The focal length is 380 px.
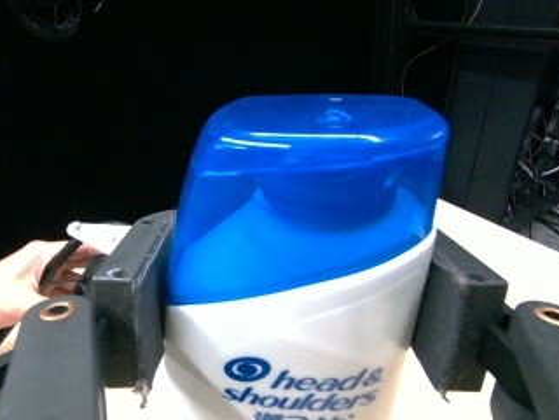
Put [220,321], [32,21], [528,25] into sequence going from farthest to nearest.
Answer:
[528,25]
[32,21]
[220,321]

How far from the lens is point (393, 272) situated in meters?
0.074

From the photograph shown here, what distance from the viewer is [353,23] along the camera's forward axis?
1217mm

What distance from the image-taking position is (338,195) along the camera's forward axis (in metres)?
0.066

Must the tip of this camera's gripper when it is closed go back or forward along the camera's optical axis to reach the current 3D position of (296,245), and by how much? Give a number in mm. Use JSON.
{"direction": "back", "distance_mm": 43}

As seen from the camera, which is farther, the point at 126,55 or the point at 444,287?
the point at 126,55

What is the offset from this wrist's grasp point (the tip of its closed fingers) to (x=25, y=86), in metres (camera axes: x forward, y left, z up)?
(0.621, 0.523, 0.262)

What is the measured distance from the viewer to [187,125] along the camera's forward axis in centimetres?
99.5

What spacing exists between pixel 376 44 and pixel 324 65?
242mm

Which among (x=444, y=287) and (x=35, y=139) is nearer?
(x=444, y=287)

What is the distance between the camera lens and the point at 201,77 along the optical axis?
967mm

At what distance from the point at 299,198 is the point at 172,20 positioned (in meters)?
0.947

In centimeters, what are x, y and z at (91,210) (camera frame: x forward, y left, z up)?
(91.7, 47.4, -0.2)

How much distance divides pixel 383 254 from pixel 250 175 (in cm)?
2.9

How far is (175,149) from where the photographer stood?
998 millimetres

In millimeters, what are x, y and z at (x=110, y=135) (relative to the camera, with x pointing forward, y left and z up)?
(880, 407, 179)

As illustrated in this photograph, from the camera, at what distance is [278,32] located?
105.8 cm

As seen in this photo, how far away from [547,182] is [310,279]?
1.742 m

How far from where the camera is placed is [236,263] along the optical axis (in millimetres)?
71

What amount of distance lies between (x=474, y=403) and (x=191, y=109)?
0.876 meters

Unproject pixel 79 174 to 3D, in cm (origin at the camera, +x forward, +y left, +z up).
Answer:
(86.7, 48.0, 8.6)

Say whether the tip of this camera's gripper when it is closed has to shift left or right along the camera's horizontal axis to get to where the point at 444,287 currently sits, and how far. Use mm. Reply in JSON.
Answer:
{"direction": "right", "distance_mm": 35}

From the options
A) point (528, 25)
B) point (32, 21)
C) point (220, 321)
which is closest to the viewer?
point (220, 321)

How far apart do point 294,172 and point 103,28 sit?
90.0 cm

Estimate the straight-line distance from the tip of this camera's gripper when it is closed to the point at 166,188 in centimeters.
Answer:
96.7

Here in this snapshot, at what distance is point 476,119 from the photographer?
4.401 feet
